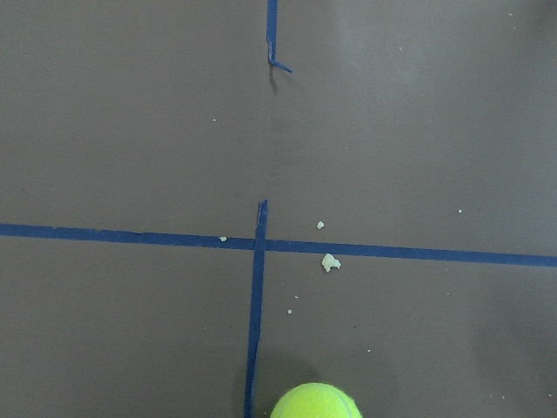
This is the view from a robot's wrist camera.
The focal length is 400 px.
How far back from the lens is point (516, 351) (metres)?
0.358 metres
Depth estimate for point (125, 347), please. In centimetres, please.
31.6 centimetres
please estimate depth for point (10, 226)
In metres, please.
0.324 metres
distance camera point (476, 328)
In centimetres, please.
35.7 centimetres
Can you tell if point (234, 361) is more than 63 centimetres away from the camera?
No
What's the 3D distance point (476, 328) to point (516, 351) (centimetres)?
4.2 centimetres
